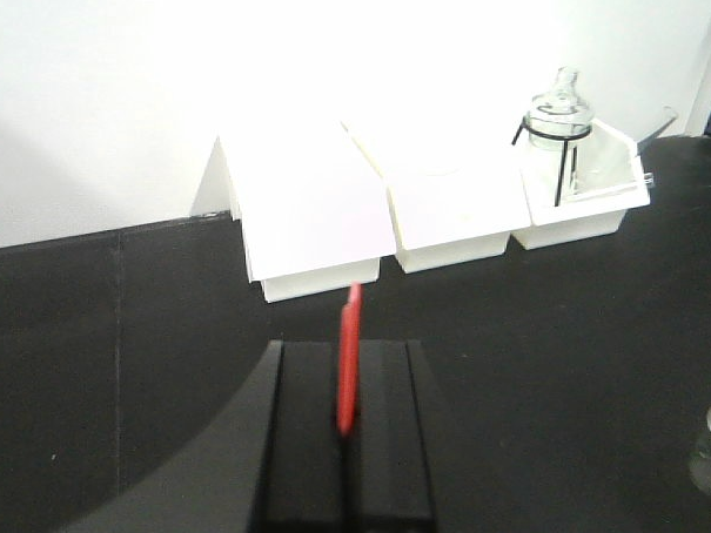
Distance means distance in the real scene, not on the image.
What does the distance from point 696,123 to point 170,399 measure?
3.007 ft

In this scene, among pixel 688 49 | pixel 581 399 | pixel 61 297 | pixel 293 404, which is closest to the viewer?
pixel 293 404

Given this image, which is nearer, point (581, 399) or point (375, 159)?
point (581, 399)

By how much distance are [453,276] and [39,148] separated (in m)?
0.498

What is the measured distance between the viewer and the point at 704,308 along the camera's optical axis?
2.064ft

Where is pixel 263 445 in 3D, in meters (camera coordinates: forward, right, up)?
(0.083, -0.013, -0.025)

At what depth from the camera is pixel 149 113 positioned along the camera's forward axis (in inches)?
26.65

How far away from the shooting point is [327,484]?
8.4 cm

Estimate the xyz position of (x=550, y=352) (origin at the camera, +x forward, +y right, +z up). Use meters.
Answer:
(0.576, 0.190, -0.084)

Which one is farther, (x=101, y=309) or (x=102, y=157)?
(x=102, y=157)

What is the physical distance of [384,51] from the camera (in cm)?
72.4

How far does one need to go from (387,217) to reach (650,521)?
34.7 centimetres

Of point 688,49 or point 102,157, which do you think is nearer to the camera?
point 102,157

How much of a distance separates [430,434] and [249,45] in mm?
657

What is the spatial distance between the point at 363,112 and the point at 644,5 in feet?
1.400

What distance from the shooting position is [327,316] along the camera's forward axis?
2.021 ft

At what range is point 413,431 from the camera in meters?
0.091

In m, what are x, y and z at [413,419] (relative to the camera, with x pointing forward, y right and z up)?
(0.093, 0.009, -0.024)

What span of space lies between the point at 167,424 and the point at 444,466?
0.471 meters

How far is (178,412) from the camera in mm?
518

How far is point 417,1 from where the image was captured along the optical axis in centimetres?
70.0

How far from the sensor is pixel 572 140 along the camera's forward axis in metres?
0.674

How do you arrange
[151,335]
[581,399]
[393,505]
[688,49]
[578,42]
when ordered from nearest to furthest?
1. [393,505]
2. [581,399]
3. [151,335]
4. [578,42]
5. [688,49]
